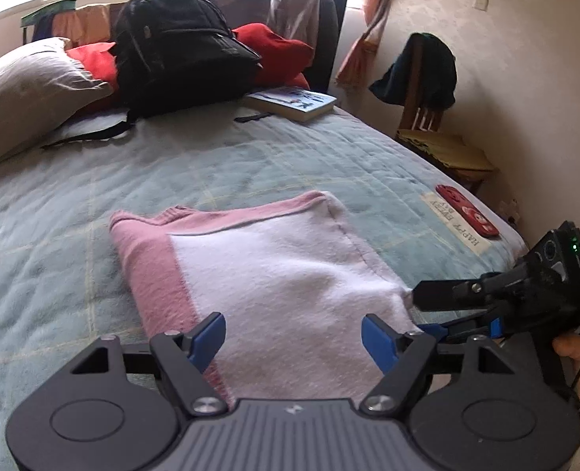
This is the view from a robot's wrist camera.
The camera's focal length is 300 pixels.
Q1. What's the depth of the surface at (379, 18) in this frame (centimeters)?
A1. around 153.5 centimeters

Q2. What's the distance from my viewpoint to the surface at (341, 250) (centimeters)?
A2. around 28.7 centimeters

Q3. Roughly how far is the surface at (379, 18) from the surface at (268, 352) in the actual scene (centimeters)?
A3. around 215.4 centimeters

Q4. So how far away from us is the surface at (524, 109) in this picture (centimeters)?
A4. around 102.1 centimeters

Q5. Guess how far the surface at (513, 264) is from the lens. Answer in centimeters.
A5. around 45.0 centimeters

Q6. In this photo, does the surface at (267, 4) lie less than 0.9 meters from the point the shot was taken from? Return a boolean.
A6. false

